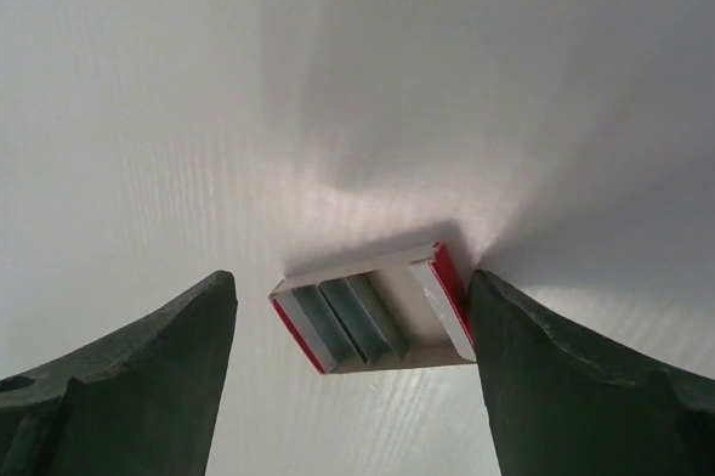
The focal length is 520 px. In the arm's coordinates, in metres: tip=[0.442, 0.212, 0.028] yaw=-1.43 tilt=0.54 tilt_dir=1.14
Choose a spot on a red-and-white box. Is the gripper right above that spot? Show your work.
Red-and-white box: at (412, 275)
Where the gripper would land: (371, 253)
Offset right in the image ≈ 0.014 m
Offset up in the image ≈ -0.003 m
Image right, in the arm's axes = (cos(yaw), sin(yaw)) = (cos(-1.43), sin(-1.43)) = (0.140, -0.990)
Image up, in the arm's axes = (-sin(yaw), cos(yaw)) = (0.990, 0.140)
Move = offset right · image right + offset up · image up = 0.014 · (0.140, -0.990) + (-0.003) · (0.990, 0.140) = (-0.001, -0.014) m
Target = tip + move = (0.442, 0.212) + (-0.001, -0.014) = (0.441, 0.198) m
Distance to move = √((-0.001)² + (-0.014)²) = 0.014 m
Lined up (within 0.02 m)? 0.014 < 0.02, so yes
